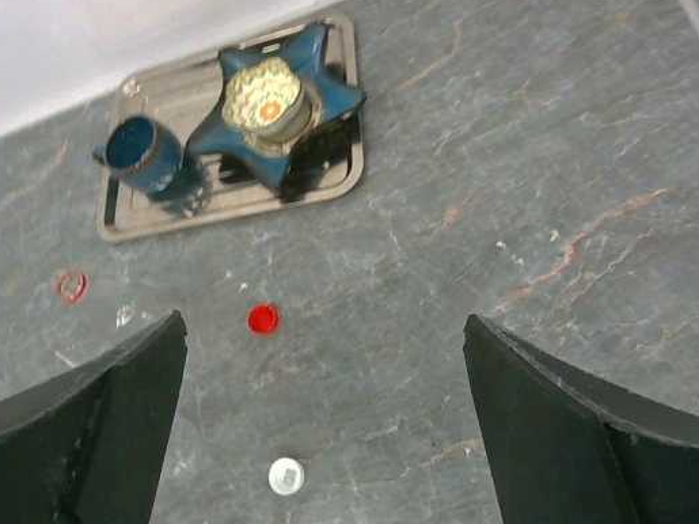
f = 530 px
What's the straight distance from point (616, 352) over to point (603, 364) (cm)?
The straight-line distance between point (616, 352) and point (603, 364) is 1.5 centimetres.

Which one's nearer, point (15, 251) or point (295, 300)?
Point (15, 251) and point (295, 300) differ in depth, and the closer of them is point (295, 300).

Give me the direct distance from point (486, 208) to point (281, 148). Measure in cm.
Point (486, 208) and point (281, 148) are 23.7 centimetres apart.

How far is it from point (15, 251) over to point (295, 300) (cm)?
Taking depth into account, point (15, 251) and point (295, 300) are 42.7 centimetres apart.

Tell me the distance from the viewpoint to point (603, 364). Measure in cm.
The distance between the lens and point (603, 364) is 44.0 centimetres.

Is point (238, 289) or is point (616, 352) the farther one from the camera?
Between point (616, 352) and point (238, 289), the one that lies farther from the camera is point (238, 289).

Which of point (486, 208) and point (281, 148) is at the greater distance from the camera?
From the camera's viewpoint, the farther of point (486, 208) and point (281, 148) is point (281, 148).

